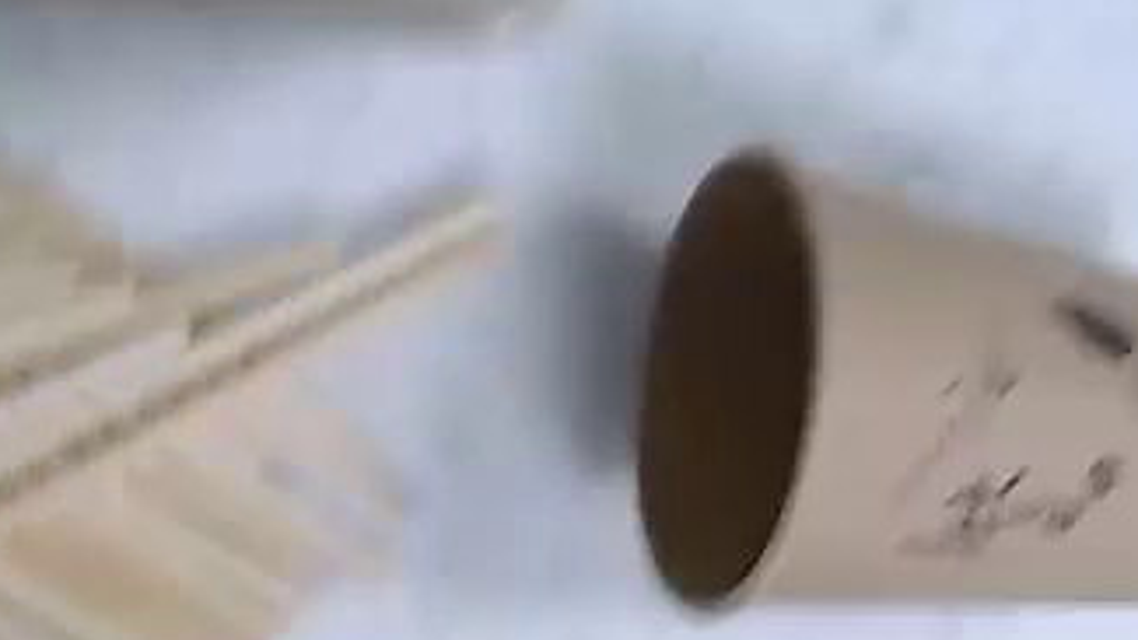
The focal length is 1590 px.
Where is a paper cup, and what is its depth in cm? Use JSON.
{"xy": [912, 407], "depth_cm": 20.5}
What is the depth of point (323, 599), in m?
0.27
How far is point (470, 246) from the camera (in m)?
0.26
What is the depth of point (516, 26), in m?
0.26
